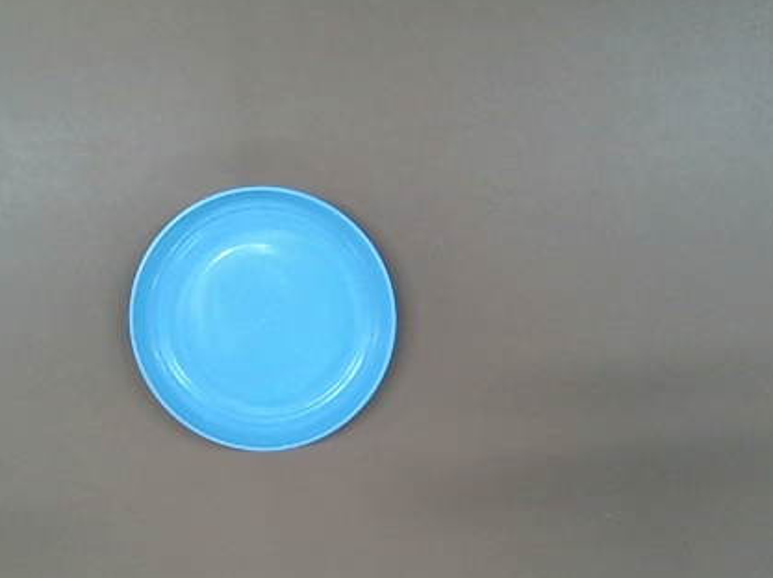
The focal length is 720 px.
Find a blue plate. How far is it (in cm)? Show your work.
Location: (262, 312)
Edge pixels: (130, 318), (395, 318)
Size in pixels = 395 − 130 = 265 px
Actual size ≈ 19.9 cm
Depth = focal length × actual size ÷ size in pixels = 720 × 19.9 ÷ 265 = 54.1 cm
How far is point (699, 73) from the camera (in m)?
0.529
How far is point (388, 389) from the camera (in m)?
0.566
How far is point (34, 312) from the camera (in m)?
0.560
